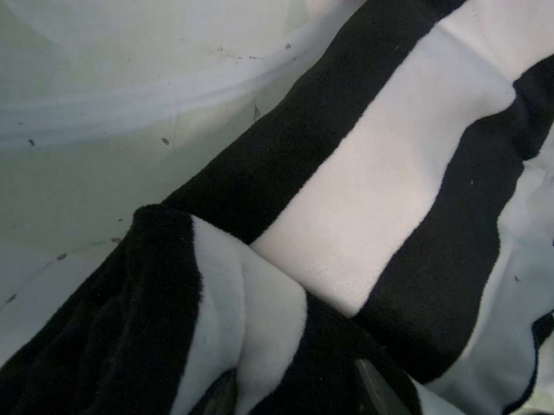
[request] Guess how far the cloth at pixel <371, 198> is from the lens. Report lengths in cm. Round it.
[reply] around 13 centimetres
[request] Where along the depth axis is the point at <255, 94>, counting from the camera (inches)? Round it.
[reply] around 5 inches
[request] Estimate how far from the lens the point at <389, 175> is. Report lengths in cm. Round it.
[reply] around 13 centimetres
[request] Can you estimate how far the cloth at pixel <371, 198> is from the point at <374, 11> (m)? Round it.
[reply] around 0.09 metres
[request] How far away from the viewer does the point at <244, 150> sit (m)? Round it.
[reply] around 0.12 metres
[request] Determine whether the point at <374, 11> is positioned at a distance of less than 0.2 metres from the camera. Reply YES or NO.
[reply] YES
